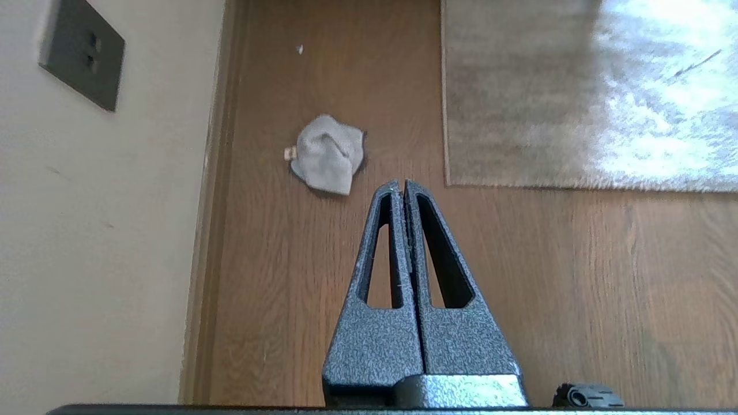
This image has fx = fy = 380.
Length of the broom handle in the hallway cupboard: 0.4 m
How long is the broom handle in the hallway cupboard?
0.4 m

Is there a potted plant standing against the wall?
No, there isn't.

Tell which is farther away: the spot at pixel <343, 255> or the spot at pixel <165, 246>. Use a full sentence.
Ranking the spot at pixel <343, 255> and the spot at pixel <165, 246> by depth, the farther comes out as the spot at pixel <343, 255>.

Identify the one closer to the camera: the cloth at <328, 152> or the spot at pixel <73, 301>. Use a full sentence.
Looking at the cloth at <328, 152> and the spot at pixel <73, 301>, the camera sits closer to the spot at pixel <73, 301>.

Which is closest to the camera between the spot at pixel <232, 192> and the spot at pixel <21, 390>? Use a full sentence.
Depth-wise, of the spot at pixel <232, 192> and the spot at pixel <21, 390>, the nearer is the spot at pixel <21, 390>.

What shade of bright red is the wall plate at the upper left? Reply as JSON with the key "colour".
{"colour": "not red; it is dark grey"}

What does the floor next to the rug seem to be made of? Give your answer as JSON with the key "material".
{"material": "wood or wood-look boards"}

